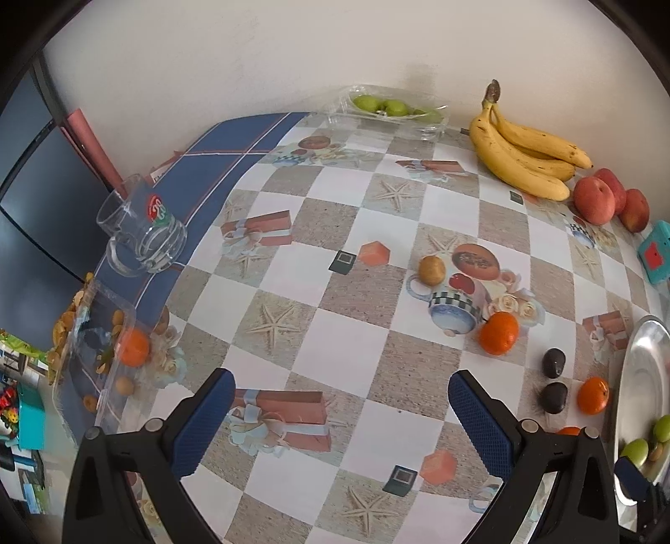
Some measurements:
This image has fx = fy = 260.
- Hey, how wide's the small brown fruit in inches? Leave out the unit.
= 1.0
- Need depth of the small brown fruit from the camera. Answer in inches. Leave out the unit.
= 8.4
